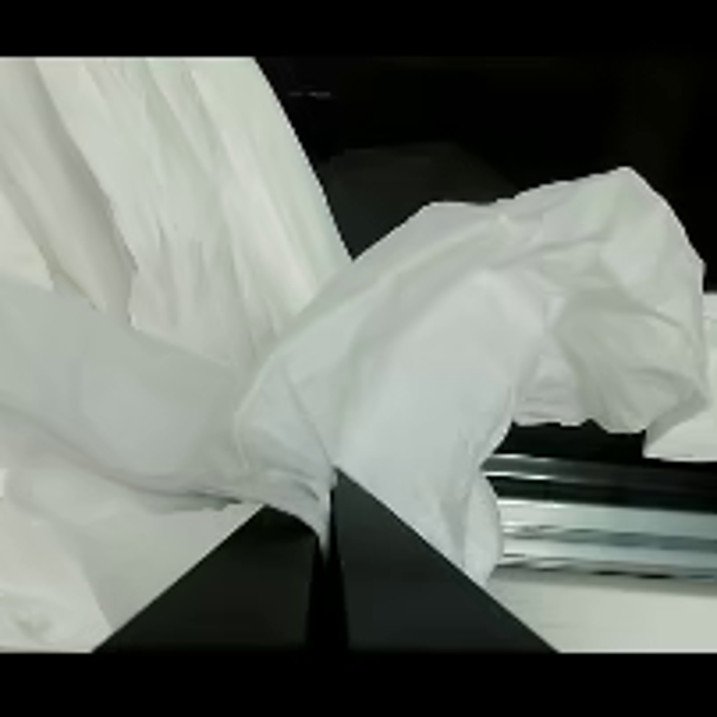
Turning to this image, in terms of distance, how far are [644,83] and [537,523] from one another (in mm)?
217

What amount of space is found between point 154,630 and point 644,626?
1.186 feet

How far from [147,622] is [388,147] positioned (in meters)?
0.284

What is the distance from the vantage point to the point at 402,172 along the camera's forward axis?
38.3cm

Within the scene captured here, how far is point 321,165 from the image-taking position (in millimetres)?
380

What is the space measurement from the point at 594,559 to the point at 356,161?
0.238 metres

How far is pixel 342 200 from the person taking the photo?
38.4cm

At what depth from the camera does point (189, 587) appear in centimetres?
15.7

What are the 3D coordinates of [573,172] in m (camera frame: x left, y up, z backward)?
(-0.099, 0.086, -0.387)

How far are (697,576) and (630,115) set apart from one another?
237mm

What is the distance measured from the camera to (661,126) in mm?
385

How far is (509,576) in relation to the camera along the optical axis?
1.404 ft

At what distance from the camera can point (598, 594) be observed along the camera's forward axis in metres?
0.432

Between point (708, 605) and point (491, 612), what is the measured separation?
34.0 centimetres

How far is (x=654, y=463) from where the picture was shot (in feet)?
1.387

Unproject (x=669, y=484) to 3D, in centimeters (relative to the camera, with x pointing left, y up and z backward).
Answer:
(-15.9, -6.5, -42.5)

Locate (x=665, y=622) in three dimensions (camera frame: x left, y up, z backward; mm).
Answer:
(-162, -140, -434)

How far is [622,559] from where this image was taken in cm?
43.1
